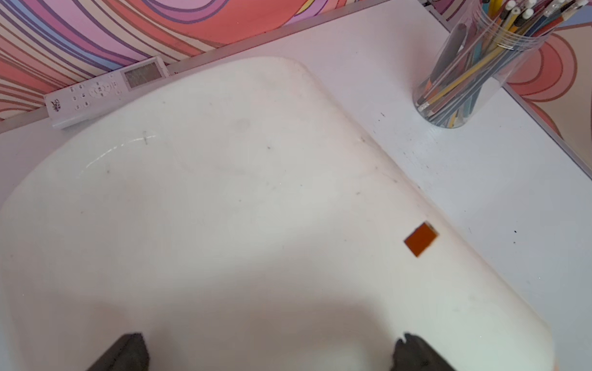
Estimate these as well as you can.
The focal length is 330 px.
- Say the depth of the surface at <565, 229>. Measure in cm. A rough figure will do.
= 43
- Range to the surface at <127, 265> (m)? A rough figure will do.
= 0.12
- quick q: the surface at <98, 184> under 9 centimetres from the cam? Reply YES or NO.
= NO
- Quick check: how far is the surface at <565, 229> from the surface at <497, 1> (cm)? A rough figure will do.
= 27
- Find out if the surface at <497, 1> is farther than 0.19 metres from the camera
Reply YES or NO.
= YES
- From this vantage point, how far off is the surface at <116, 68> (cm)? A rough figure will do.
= 43
